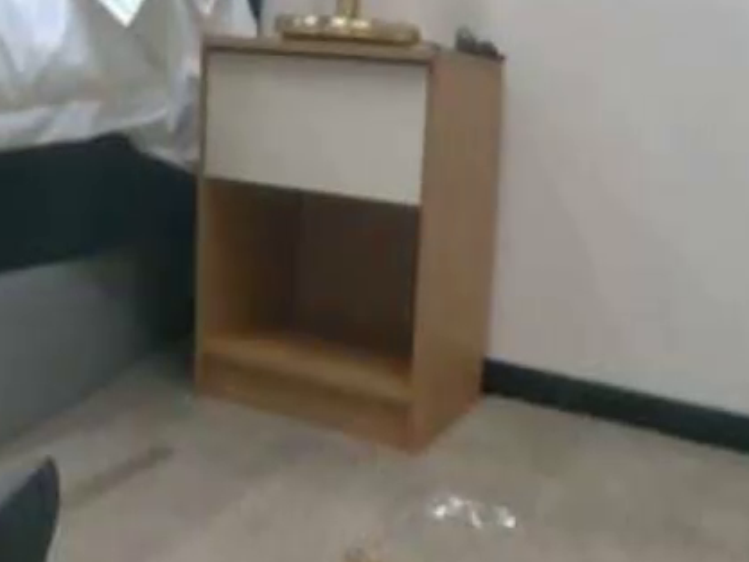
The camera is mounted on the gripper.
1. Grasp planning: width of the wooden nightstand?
49 centimeters.
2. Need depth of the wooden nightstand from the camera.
127 centimeters.
